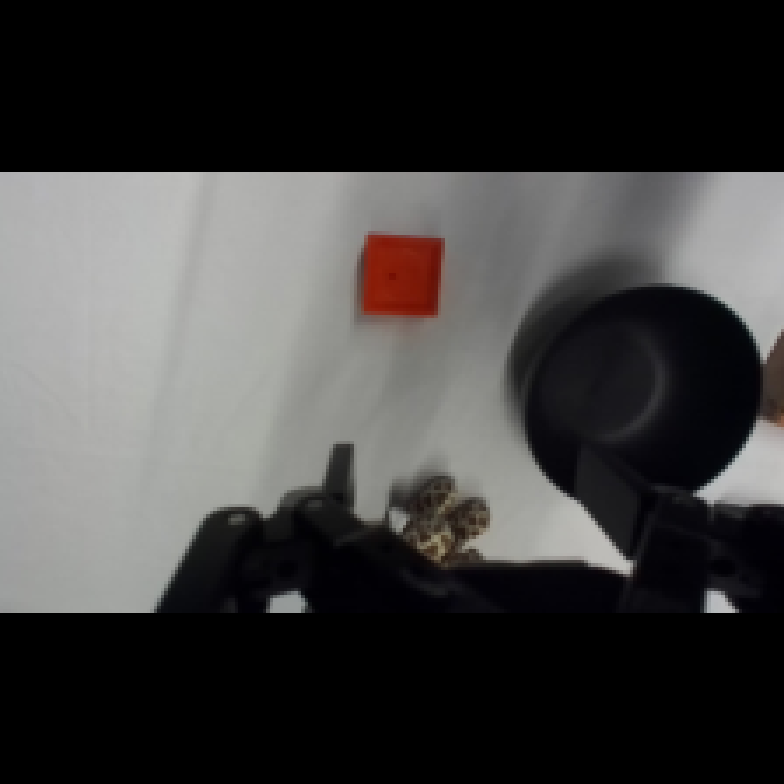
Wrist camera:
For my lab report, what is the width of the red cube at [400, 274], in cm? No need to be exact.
Close to 6 centimeters.

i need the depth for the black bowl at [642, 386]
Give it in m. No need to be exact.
0.37 meters.

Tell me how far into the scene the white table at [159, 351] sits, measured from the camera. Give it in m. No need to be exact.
I'd estimate 0.37 meters.

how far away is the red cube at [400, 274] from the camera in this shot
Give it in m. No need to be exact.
The red cube at [400, 274] sits about 0.31 meters away.

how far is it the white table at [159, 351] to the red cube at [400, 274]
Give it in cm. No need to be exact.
Just about 22 centimeters.

